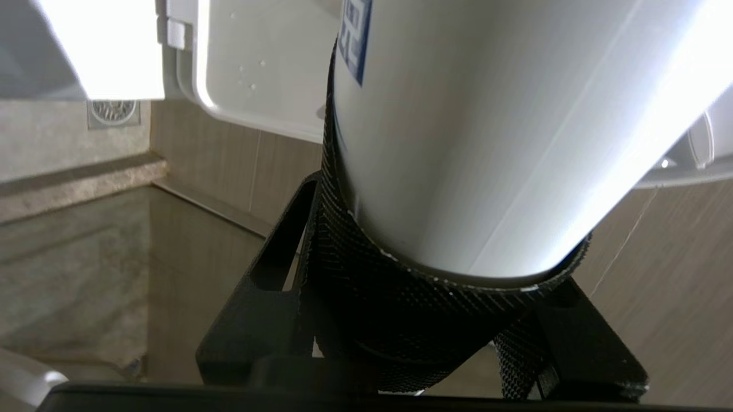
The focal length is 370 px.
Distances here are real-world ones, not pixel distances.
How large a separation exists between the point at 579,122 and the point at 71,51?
0.312m

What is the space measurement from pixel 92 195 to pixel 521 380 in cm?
78.8

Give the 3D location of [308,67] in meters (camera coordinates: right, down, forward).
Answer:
(-0.041, -0.101, 0.268)

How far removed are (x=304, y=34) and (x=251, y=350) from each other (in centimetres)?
24.2

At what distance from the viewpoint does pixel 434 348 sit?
0.083 metres

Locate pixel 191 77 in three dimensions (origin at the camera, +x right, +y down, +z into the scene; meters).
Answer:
(-0.143, -0.106, 0.303)

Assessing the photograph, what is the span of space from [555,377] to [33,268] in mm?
842

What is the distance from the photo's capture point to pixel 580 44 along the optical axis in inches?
1.63

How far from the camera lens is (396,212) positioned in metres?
0.063

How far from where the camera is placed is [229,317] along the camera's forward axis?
0.246ft

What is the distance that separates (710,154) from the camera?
0.701 feet

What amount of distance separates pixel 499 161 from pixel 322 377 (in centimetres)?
4.5

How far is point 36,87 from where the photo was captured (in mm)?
234

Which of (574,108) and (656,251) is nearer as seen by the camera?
(574,108)

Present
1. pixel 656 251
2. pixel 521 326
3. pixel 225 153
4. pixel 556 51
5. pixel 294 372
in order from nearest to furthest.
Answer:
1. pixel 556 51
2. pixel 294 372
3. pixel 521 326
4. pixel 656 251
5. pixel 225 153

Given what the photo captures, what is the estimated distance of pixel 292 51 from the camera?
0.267m

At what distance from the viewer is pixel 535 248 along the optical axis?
63 mm

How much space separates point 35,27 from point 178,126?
56.2 cm

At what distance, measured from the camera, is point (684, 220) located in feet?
1.718

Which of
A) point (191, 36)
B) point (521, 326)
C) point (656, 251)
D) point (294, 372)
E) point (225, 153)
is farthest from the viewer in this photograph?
point (225, 153)

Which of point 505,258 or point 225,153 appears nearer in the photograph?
point 505,258

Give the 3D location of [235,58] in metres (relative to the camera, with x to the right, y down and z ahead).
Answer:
(-0.100, -0.114, 0.284)
